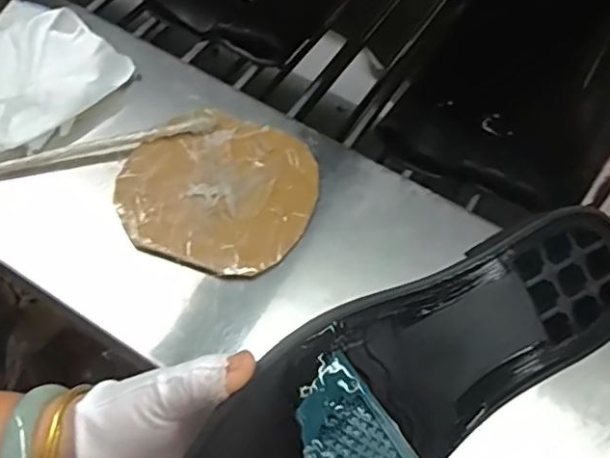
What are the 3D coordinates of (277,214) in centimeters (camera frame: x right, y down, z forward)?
(-2.2, -1.2, 47.1)

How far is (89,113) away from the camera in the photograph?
1.755 feet

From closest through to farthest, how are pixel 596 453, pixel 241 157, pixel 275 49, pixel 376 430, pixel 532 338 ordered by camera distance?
pixel 376 430 < pixel 532 338 < pixel 596 453 < pixel 241 157 < pixel 275 49

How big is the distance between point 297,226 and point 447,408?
0.745 feet

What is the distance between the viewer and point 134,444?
27.9cm

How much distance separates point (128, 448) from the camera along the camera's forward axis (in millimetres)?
281

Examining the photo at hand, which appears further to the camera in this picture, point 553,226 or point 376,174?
point 376,174

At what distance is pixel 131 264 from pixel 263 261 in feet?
1.798

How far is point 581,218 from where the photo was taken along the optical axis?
0.294 metres

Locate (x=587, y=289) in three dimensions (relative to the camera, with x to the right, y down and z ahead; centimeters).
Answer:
(14.0, 3.0, 29.4)

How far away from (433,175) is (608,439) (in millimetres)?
251

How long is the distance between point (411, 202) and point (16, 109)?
13.05 inches

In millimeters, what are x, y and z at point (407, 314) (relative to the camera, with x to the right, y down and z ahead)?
(47, 39, 271)

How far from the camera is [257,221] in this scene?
1.533 ft

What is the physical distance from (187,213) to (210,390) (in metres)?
0.235

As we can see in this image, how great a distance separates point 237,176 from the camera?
1.582ft

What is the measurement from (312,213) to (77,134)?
220 millimetres

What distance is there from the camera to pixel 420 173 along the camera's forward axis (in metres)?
0.541

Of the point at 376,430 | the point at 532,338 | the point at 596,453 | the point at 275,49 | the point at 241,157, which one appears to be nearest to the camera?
the point at 376,430

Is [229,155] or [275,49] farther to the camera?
[275,49]

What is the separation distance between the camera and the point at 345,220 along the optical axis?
1.635ft

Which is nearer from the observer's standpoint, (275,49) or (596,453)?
(596,453)

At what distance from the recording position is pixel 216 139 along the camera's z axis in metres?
0.505
